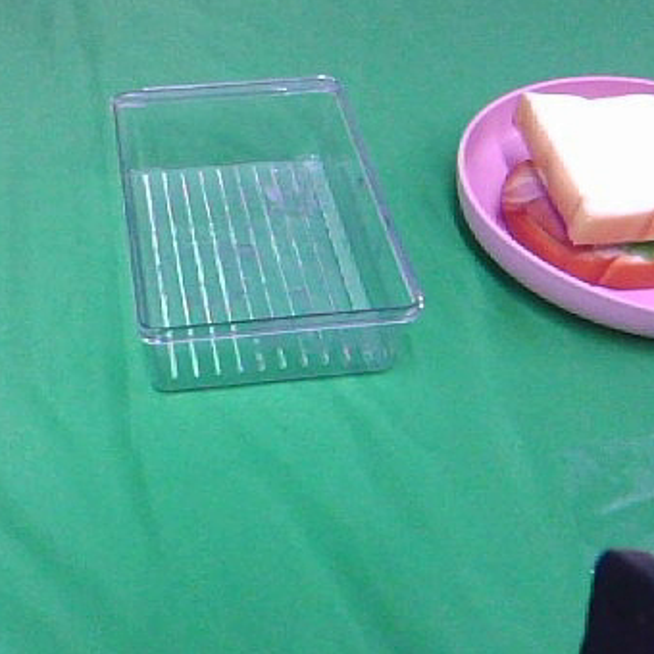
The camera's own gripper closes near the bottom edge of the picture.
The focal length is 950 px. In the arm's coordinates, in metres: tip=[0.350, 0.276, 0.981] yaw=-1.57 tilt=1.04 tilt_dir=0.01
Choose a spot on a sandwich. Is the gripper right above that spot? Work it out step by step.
Sandwich: at (639, 189)
Going straight down, the gripper lands: below the image
Error right in the image ≈ 0.223 m
Error up in the image ≈ 0.325 m
Image right, in the arm's axes = (cos(yaw), sin(yaw)) = (cos(-1.57), sin(-1.57)) = (0.001, -1.000)
Image up, in the arm's axes = (-sin(yaw), cos(yaw)) = (1.000, 0.001)
Move = error right × image right + error up × image up = 0.223 × (0.001, -1.000) + 0.325 × (1.000, 0.001) = (0.325, -0.223) m
Target = tip + move = (0.350, 0.276) + (0.325, -0.223) = (0.675, 0.053) m
Distance to move = √(0.325² + (-0.223)²) = 0.394 m
Lined up (within 0.02 m)? 0.394 ≥ 0.02, so no
